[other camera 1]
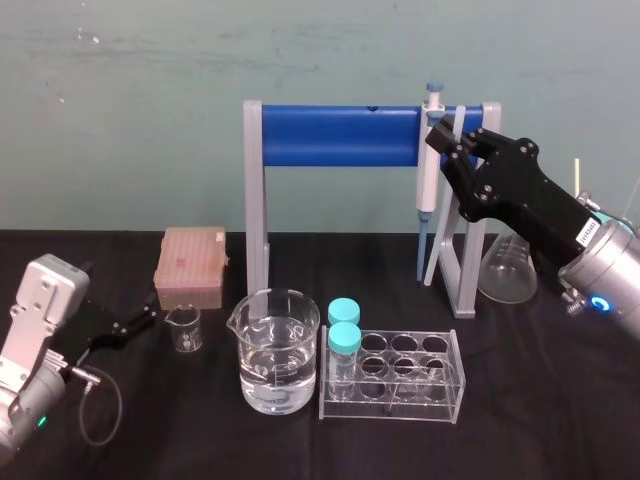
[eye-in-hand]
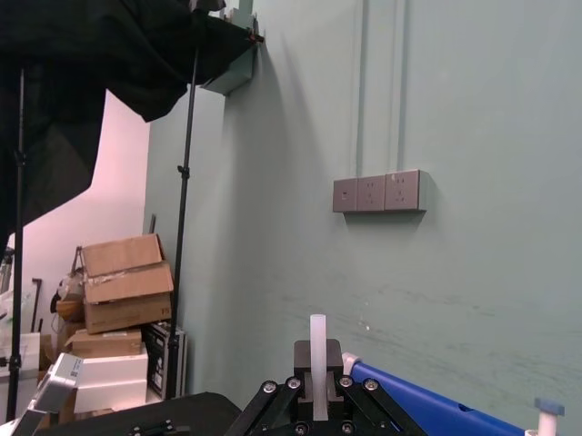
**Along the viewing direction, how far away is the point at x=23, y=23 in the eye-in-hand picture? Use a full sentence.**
Looking through the camera, the point at x=23, y=23 in the eye-in-hand picture is about 0.93 meters away.

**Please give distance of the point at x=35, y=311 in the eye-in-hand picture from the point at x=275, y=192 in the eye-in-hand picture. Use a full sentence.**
The Euclidean distance from the point at x=35, y=311 in the eye-in-hand picture to the point at x=275, y=192 in the eye-in-hand picture measures 1.91 meters.

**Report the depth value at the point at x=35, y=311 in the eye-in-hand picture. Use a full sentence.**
The camera's distance to the point at x=35, y=311 in the eye-in-hand picture comes out to 2.18 meters.

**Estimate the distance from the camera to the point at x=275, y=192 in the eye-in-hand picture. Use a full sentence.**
The point at x=275, y=192 in the eye-in-hand picture has a depth from the camera of 1.23 meters.

